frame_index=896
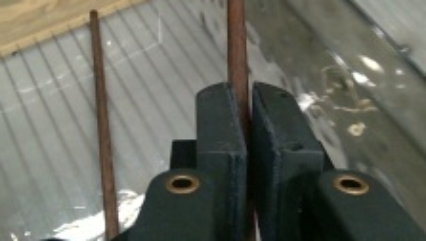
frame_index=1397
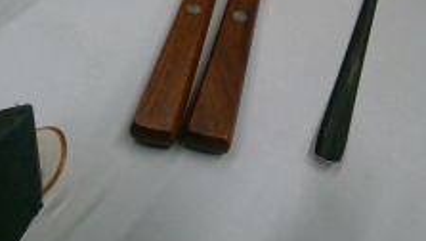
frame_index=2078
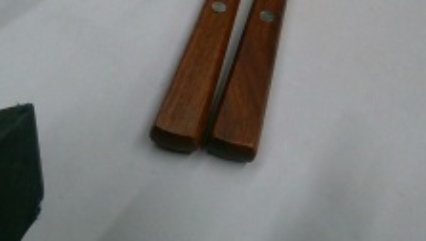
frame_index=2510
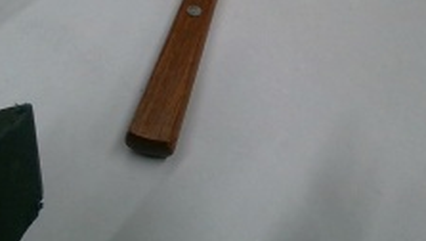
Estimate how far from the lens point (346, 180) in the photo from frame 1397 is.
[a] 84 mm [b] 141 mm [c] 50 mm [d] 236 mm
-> [b]
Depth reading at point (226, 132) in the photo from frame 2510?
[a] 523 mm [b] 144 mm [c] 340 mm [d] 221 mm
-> [b]
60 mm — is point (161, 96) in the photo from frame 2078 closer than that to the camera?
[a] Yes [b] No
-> [b]
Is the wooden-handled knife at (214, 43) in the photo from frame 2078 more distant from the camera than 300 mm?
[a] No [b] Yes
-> [a]
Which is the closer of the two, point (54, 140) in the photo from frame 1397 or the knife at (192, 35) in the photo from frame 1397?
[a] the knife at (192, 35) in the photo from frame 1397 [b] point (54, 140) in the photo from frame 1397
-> [b]
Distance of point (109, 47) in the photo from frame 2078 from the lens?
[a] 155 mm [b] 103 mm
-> [a]
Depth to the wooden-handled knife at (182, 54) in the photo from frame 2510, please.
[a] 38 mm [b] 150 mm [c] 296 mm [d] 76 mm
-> [b]
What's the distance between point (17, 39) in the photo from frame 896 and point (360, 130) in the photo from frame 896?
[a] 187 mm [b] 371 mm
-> [a]
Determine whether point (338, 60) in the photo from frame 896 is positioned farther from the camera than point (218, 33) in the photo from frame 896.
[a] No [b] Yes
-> [a]
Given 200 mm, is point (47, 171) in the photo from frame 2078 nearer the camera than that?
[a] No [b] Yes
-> [b]
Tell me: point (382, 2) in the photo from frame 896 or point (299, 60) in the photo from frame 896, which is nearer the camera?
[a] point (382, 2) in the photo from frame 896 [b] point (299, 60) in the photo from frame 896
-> [b]
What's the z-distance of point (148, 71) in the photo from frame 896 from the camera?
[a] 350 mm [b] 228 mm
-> [b]
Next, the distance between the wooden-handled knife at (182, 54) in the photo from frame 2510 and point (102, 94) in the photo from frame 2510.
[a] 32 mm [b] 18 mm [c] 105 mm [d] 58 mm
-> [a]
